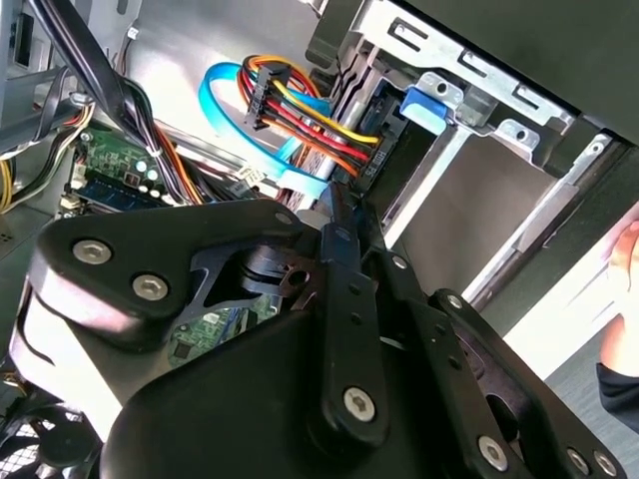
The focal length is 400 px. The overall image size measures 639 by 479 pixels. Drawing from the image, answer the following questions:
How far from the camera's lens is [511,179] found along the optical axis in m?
0.20

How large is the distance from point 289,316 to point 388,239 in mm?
93

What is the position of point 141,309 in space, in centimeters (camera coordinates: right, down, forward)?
(-3.0, 1.2, 6.6)

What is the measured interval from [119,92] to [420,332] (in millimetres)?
176

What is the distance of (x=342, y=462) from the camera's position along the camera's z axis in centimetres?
6.1

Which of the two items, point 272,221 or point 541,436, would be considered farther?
point 272,221

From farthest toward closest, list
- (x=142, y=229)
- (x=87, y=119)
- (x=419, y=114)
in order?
(x=87, y=119) → (x=419, y=114) → (x=142, y=229)

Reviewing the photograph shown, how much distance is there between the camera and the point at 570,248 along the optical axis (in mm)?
151

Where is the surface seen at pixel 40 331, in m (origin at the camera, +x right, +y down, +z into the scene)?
(-0.051, 0.018, 0.072)

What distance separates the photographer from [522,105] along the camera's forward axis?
130 millimetres

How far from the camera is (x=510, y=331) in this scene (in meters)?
0.17

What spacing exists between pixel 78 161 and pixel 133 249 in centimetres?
25.8

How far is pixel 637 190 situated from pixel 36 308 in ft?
0.59

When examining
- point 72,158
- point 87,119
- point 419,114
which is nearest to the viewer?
point 419,114

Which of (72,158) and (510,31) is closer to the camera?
(510,31)

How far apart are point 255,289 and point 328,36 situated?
0.257ft

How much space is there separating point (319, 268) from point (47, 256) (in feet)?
0.19

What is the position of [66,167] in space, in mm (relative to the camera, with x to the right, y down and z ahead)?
(-194, -54, 301)

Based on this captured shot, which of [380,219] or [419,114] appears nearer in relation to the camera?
[419,114]

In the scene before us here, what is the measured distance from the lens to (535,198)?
6.55 inches

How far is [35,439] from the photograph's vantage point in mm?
314

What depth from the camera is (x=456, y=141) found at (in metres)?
0.15

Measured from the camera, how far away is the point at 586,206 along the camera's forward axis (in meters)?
0.14
